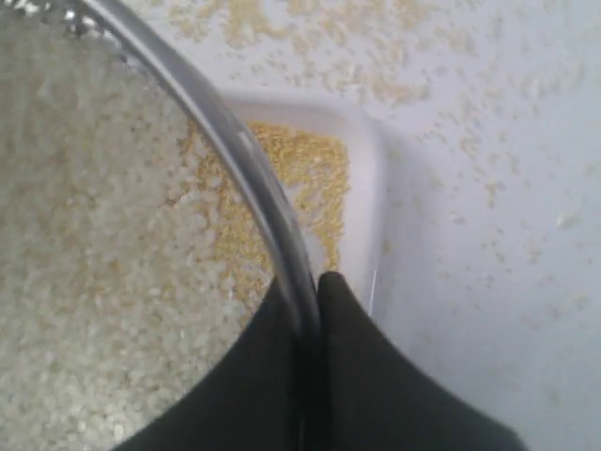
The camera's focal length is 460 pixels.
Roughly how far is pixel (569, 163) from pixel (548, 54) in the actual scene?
Around 4.5 cm, point to point.
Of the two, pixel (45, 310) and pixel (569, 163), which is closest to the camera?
The nearer one is pixel (45, 310).
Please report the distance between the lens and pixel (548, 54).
Its depth is about 19.0 cm.
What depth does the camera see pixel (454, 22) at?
Close to 19.4 cm.
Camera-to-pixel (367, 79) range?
I'd say 19.5 cm.
